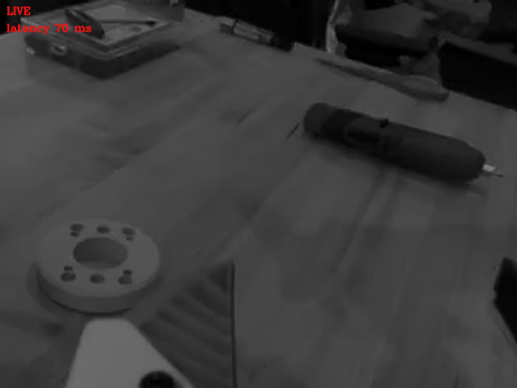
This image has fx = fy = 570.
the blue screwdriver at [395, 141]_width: 4.4 centimeters
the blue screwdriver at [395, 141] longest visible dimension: 21.0 centimeters
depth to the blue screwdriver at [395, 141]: 62.7 centimeters
